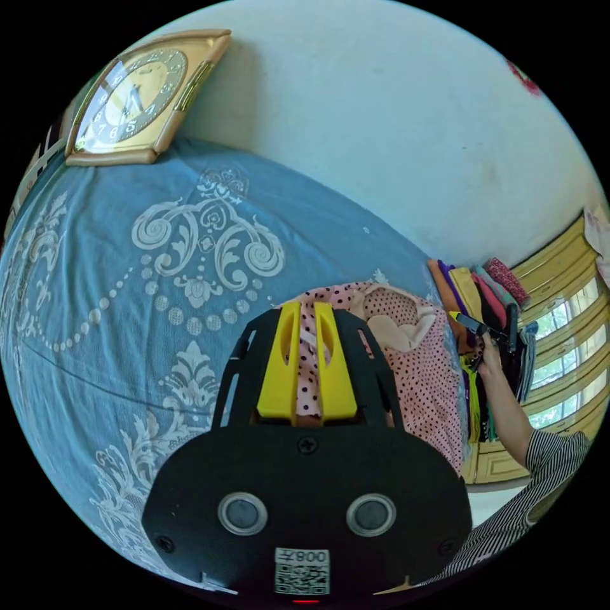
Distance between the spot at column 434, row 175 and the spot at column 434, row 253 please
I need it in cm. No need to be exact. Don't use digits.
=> sixty-six centimetres
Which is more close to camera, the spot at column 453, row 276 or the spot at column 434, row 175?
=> the spot at column 434, row 175
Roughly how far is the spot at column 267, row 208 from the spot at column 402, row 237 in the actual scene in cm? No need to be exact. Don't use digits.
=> eighty-two centimetres
